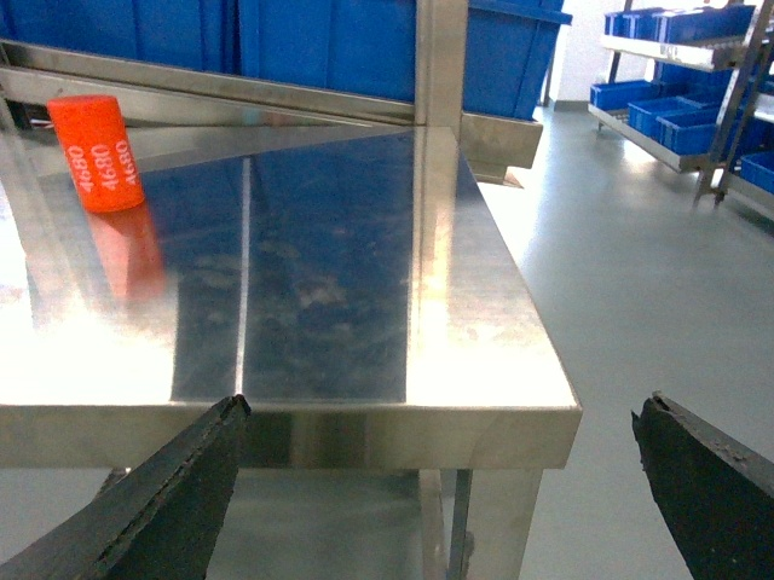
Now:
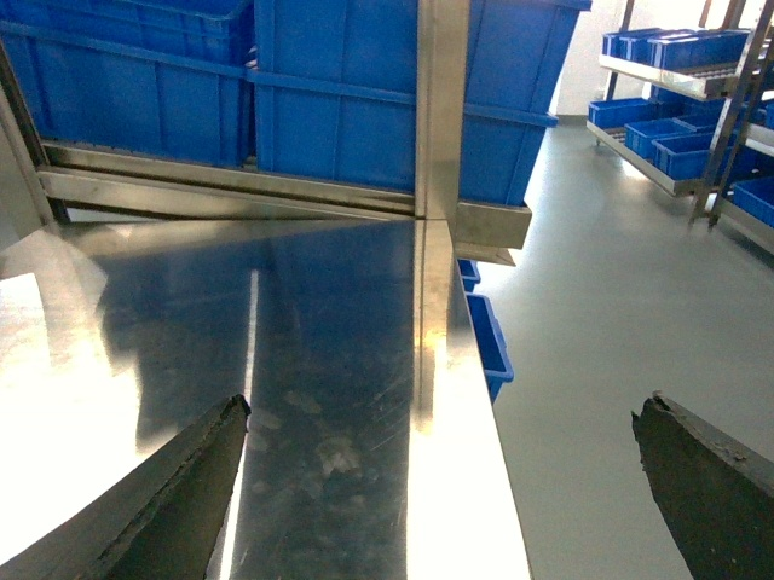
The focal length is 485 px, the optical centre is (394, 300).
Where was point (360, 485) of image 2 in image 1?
[347, 315]
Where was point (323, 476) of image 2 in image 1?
[299, 307]
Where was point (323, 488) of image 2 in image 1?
[298, 317]
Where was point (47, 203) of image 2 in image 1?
[7, 108]
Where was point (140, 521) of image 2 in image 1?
on the gripper
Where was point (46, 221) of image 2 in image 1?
[5, 127]
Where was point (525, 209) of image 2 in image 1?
[535, 123]
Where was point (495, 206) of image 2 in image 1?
[502, 118]
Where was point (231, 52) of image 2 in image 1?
out of view
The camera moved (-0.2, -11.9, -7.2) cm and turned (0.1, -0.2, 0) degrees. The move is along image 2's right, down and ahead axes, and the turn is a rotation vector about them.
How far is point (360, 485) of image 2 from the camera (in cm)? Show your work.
Same point in image 1: (347, 315)
Lens distortion: small
Without the rotation = (347, 315) rotated by (-0.1, 0.2, 0) degrees = (349, 316)
Shift in y = 316 - 485 = -169 px
Pixels from centre = 316 - 300 = 16 px
Depth = (focal length × move down - pixels from centre × move ahead) / shift = (485 × (-11.9) - 16 × (-7.2)) / (-169) = (-5771.5 - (-115.2)) / (-169) = -5656.3 / (-169) = 33.5 cm
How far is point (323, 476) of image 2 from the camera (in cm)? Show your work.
Same point in image 1: (299, 307)
Lens distortion: small
Without the rotation = (299, 307) rotated by (-0.1, 0.2, 0) degrees = (301, 308)
Shift in y = 308 - 476 = -168 px
Pixels from centre = 308 - 300 = 8 px
Depth = (focal length × move down - pixels from centre × move ahead) / shift = (485 × (-11.9) - 8 × (-7.2)) / (-168) = (-5771.5 - (-57.6)) / (-168) = -5713.9 / (-168) = 34.0 cm
